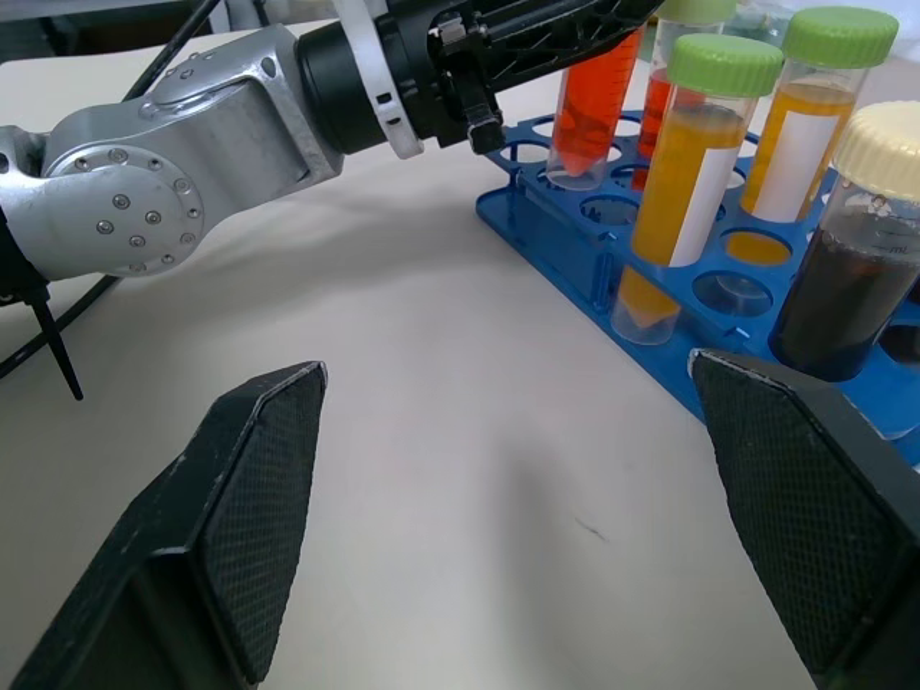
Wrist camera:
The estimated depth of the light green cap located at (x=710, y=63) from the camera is 183 mm.
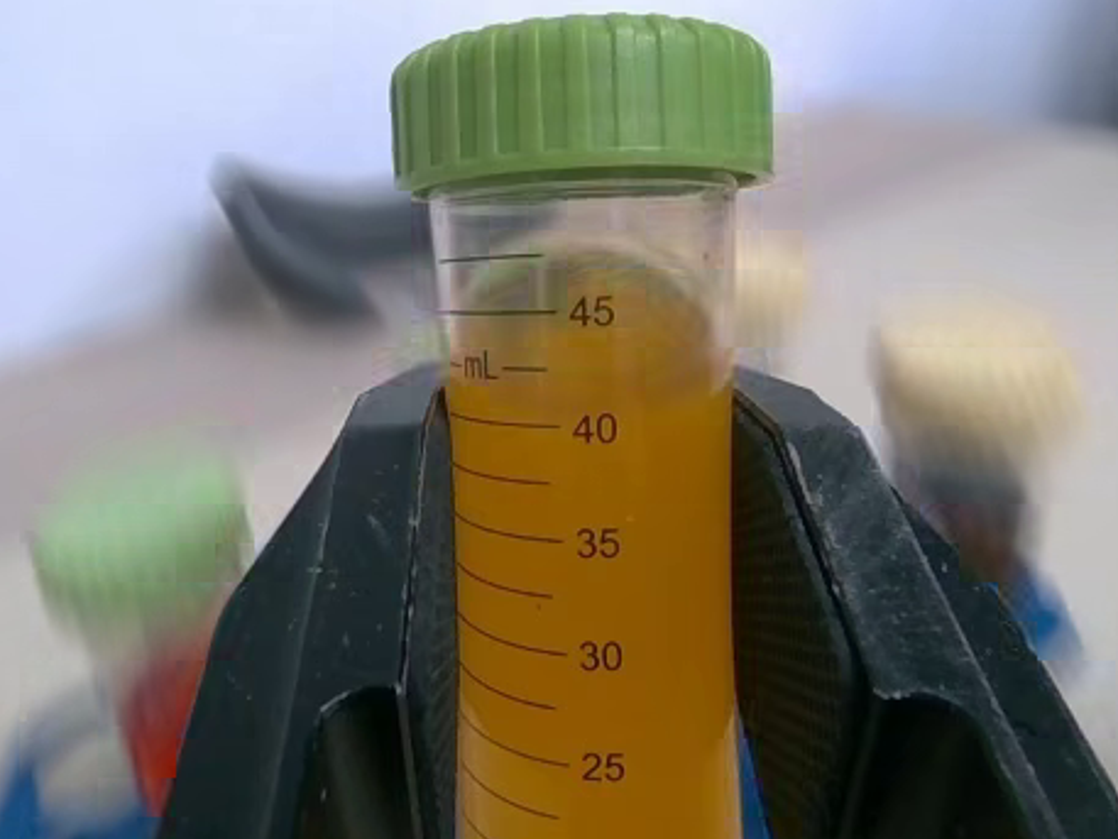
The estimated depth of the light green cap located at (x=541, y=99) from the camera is 71 mm.
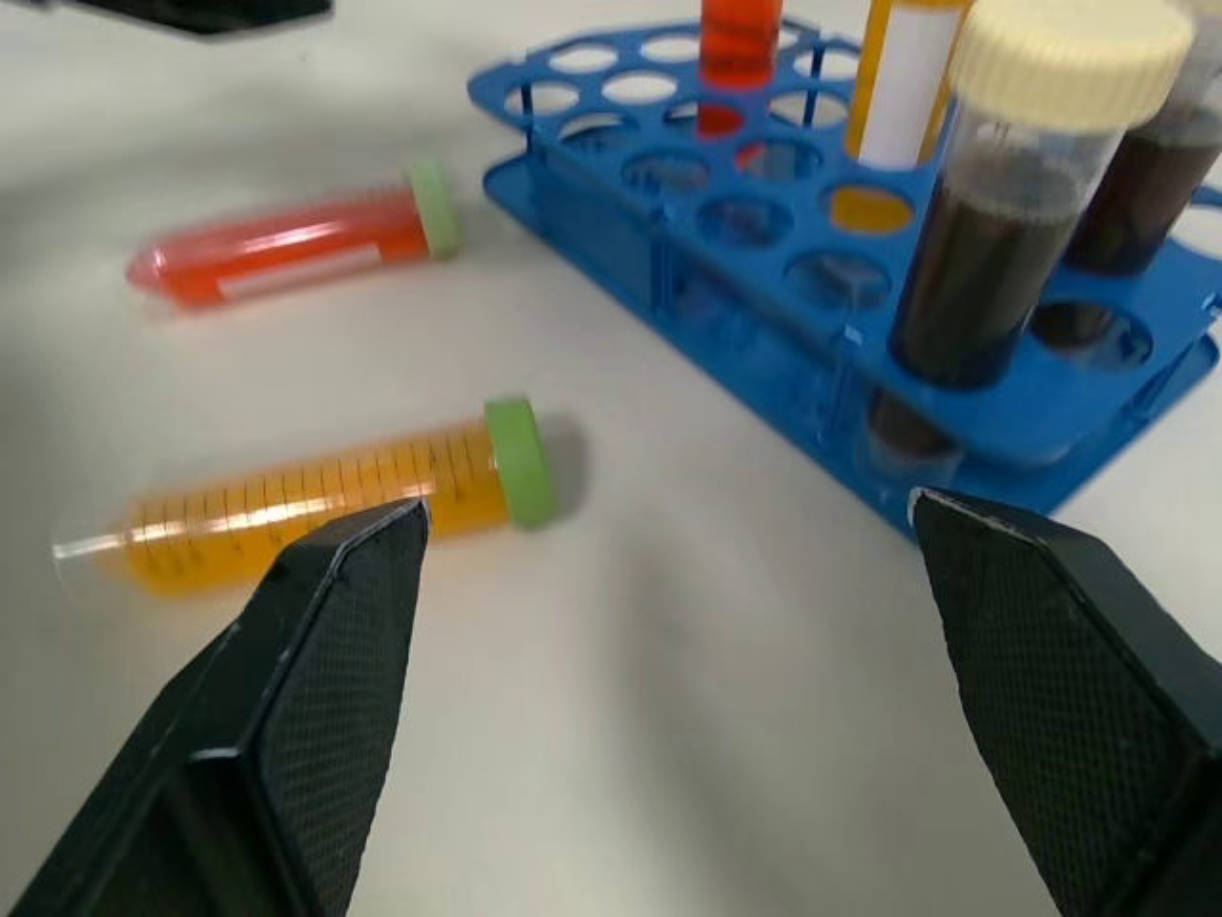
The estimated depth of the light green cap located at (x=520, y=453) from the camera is 183 mm.
